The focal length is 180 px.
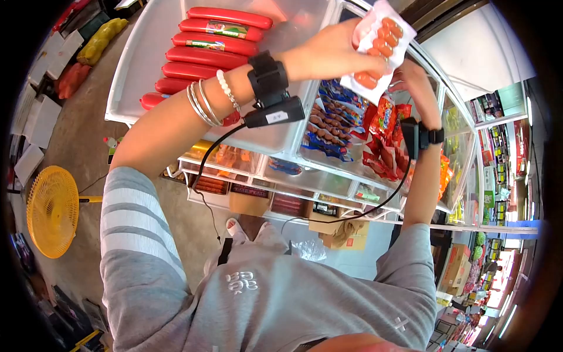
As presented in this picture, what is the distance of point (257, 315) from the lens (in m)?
0.164

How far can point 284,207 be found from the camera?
0.964m

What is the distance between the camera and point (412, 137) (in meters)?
0.229

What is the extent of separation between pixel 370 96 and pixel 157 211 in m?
0.290

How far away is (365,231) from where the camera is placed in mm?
1252

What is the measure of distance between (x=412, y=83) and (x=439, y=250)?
1.801 meters

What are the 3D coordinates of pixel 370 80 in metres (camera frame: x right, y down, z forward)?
(0.105, -0.118, 0.167)

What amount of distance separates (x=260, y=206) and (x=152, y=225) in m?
0.785

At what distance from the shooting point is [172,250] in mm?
184

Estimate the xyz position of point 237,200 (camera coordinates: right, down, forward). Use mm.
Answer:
(-215, 94, 884)

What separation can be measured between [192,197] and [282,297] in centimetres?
83.1

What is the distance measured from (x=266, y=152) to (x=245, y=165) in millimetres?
531

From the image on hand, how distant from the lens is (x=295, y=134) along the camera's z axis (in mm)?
241

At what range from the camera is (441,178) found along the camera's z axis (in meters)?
0.381

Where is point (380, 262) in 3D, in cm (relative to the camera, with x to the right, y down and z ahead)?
(21.6, 17.5, 31.9)

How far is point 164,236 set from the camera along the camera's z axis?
175 mm

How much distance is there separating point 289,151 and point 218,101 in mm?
124

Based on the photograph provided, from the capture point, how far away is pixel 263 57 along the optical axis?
0.140 m
